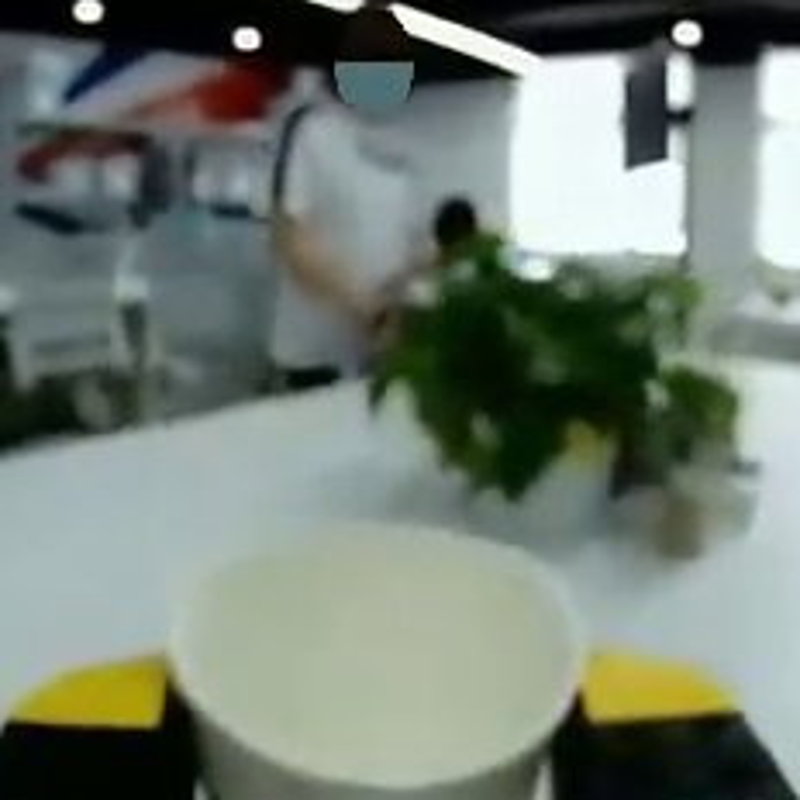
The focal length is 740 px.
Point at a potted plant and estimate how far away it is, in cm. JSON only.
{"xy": [546, 384], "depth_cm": 62.0}
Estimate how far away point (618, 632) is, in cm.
53.1
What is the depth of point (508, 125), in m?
6.216
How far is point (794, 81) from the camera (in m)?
4.499
